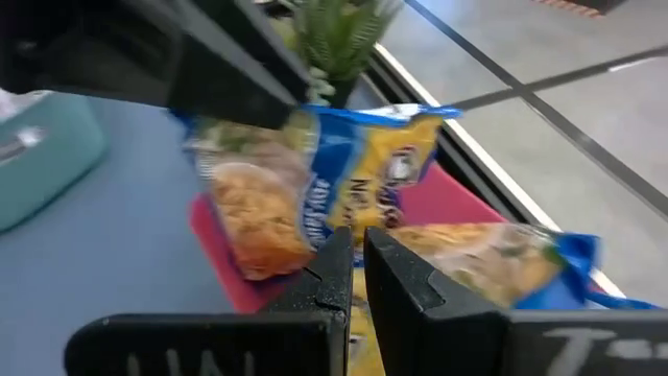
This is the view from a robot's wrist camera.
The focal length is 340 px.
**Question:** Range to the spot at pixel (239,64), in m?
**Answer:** roughly 0.102 m

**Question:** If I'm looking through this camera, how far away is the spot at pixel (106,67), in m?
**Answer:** roughly 0.103 m

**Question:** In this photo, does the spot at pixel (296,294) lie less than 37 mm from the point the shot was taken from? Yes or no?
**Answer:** no

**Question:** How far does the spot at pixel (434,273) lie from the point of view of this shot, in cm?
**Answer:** roughly 7.4 cm

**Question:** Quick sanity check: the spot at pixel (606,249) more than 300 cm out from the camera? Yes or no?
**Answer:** no

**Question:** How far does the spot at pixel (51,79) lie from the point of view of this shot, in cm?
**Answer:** roughly 10.2 cm

